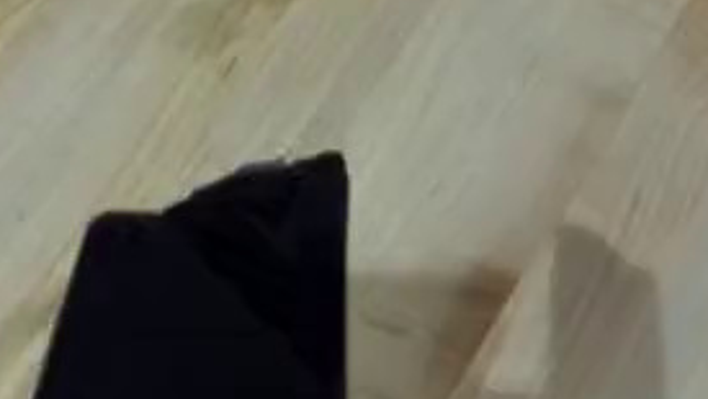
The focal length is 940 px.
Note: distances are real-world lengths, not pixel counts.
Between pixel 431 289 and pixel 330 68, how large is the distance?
9.9cm

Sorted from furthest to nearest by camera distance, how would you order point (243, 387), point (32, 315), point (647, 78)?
point (647, 78), point (32, 315), point (243, 387)

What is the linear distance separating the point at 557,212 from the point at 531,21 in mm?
82

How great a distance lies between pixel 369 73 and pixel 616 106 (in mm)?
104

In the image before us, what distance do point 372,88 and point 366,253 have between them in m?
0.068

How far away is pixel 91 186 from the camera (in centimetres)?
37.2

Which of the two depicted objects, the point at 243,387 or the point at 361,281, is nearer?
the point at 243,387

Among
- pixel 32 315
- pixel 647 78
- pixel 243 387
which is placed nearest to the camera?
pixel 243 387

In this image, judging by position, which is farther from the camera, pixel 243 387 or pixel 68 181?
pixel 68 181

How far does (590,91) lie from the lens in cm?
38.9

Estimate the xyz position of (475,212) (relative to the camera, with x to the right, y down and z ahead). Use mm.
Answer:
(49, 5, 378)

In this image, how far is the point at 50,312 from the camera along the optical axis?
0.362 m

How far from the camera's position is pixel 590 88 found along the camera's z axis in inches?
15.33

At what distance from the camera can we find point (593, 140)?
386 mm

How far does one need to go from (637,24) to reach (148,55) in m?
0.207

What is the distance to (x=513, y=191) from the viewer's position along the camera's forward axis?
0.380 meters

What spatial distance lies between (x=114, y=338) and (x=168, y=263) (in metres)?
0.015

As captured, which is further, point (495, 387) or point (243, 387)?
point (495, 387)

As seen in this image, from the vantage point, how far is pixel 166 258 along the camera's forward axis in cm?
14.9

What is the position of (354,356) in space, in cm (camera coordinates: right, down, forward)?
(0.0, 6.0, 36.5)

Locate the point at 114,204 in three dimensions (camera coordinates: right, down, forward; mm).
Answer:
(-94, 2, 370)

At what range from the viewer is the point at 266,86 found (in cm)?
38.3

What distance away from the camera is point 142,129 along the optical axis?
377mm
